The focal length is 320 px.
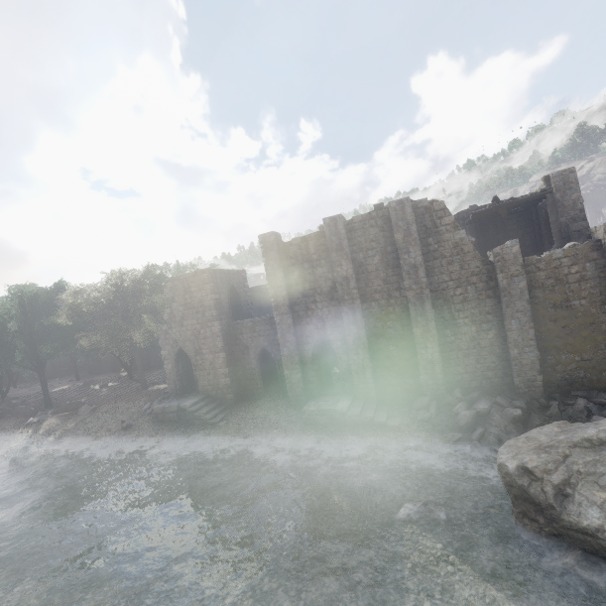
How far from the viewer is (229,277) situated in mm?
27349

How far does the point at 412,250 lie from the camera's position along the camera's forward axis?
19.4 metres

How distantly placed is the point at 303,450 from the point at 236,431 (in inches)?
215

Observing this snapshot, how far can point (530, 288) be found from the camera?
17.8 meters

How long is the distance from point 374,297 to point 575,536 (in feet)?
45.9

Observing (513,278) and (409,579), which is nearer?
(409,579)

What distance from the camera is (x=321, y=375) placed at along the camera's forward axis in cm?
2288

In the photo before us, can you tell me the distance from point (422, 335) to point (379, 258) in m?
5.54

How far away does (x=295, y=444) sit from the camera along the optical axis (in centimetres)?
1890

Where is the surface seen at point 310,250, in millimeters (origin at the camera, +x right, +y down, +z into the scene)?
(548, -3645, 22049)

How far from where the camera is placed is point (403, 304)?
66.3 feet

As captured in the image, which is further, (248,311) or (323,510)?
(248,311)

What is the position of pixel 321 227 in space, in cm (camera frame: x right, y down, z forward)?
(128, -512, 2159)

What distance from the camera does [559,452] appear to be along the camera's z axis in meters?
10.8

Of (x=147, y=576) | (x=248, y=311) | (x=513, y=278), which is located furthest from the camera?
(x=248, y=311)

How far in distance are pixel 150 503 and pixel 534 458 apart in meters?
17.0

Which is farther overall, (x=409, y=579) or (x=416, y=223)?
(x=416, y=223)

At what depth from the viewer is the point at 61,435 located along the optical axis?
2485cm

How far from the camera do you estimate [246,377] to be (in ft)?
83.6

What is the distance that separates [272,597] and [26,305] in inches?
1296

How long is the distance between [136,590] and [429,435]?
14.5m

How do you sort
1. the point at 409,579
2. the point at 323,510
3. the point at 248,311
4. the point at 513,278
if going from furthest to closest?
1. the point at 248,311
2. the point at 513,278
3. the point at 323,510
4. the point at 409,579

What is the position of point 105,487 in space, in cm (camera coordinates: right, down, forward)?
(-1114, 1041, 1787)
